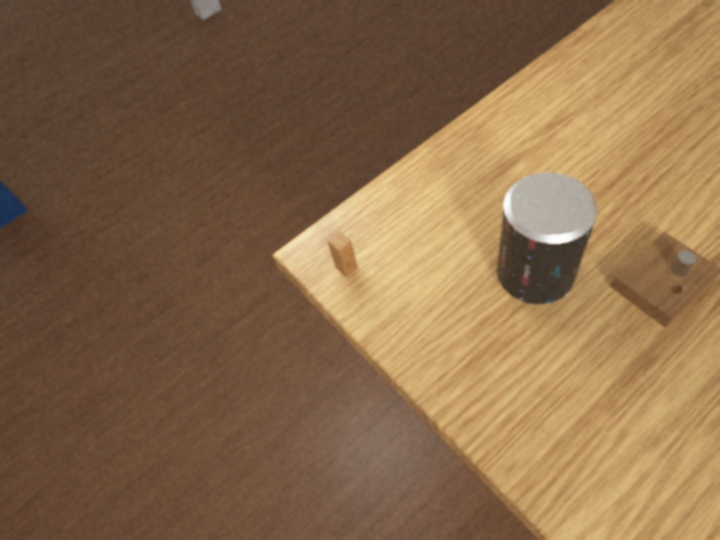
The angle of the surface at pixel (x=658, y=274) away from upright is 90 degrees.
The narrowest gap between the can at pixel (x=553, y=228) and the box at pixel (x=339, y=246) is 5 in.
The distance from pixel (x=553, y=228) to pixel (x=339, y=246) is 8 in.
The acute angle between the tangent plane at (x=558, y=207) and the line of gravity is 90 degrees.
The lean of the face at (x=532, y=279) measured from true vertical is 0 degrees.
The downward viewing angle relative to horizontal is 56 degrees.
